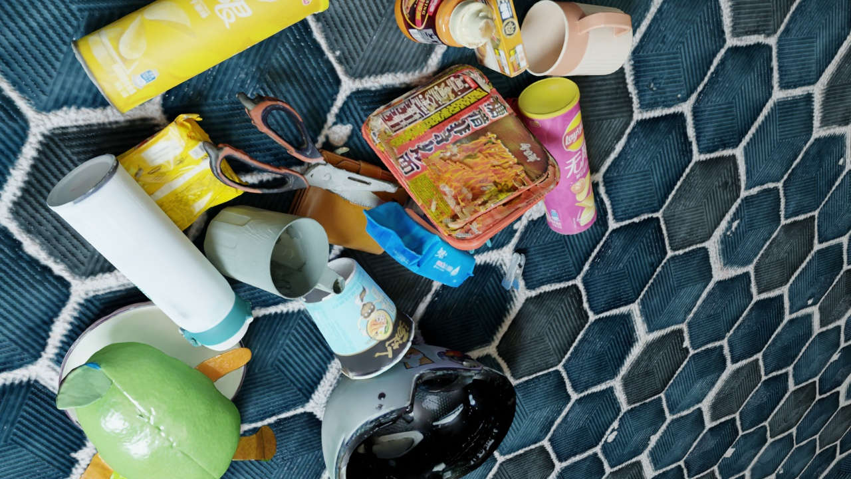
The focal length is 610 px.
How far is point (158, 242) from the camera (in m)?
0.55
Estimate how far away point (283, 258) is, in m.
0.61
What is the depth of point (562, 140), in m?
0.75
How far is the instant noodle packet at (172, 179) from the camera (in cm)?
60.3
